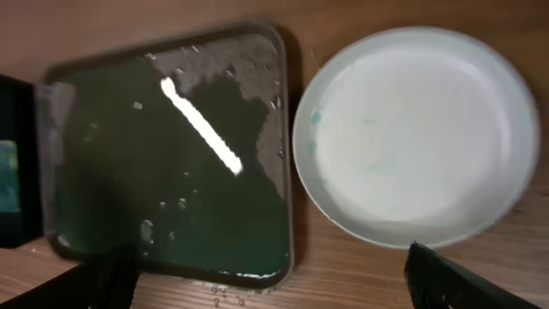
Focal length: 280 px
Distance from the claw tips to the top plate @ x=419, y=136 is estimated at twenty-two centimetres.
